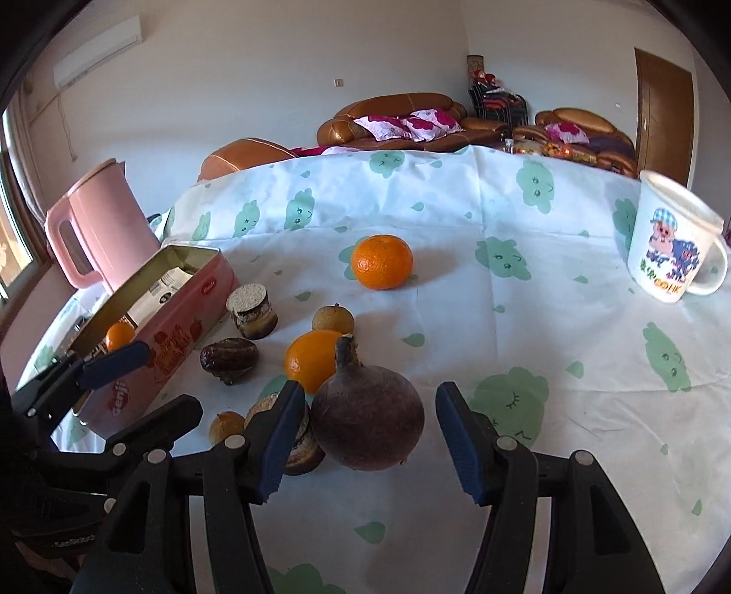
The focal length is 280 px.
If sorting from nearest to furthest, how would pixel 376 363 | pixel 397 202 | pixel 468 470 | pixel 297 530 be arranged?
1. pixel 468 470
2. pixel 297 530
3. pixel 376 363
4. pixel 397 202

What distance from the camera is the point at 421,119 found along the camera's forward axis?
2.219 metres

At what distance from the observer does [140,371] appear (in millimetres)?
159

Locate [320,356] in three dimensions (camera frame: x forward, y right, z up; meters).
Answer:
(0.142, -0.025, -0.021)

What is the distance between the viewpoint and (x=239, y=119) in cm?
173.8

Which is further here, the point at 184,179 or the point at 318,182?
the point at 184,179

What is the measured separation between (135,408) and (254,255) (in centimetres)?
20.5

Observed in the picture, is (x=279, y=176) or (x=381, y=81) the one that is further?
(x=381, y=81)

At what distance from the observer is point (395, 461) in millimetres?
102

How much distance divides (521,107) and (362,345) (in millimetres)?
4206

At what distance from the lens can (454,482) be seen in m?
0.109

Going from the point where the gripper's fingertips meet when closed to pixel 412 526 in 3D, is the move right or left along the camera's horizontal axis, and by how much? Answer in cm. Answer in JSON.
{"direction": "right", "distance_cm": 1.8}

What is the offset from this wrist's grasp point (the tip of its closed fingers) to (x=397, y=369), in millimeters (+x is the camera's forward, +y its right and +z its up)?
(32, 16, 5)

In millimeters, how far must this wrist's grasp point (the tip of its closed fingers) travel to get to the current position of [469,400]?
53

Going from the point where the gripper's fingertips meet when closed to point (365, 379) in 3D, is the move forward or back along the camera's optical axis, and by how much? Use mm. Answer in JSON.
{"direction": "back", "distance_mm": 27}

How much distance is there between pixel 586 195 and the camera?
0.707 ft

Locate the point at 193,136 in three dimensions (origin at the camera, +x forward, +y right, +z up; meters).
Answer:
(1.576, -1.400, 1.423)

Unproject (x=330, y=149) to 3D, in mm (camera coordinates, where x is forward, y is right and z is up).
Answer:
(1272, -203, 862)

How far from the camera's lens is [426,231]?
26.6cm

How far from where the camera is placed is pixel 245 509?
1.96 inches

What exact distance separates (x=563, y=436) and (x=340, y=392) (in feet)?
0.381

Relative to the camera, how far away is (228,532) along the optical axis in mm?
40

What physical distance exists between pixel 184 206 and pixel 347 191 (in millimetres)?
313

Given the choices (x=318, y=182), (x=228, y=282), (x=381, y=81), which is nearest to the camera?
(x=228, y=282)

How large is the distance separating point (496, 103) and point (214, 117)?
325.4 centimetres

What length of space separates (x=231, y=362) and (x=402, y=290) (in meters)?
0.131

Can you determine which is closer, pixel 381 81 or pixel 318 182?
pixel 318 182
